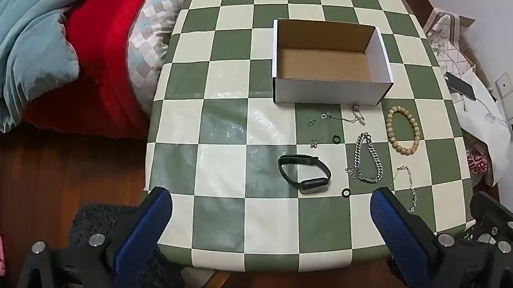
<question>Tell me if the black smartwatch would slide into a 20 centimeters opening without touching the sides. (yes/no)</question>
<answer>yes</answer>
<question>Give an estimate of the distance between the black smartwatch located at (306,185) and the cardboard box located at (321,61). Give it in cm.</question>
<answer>22.5 centimeters</answer>
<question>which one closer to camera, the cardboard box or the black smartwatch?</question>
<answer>the black smartwatch</answer>
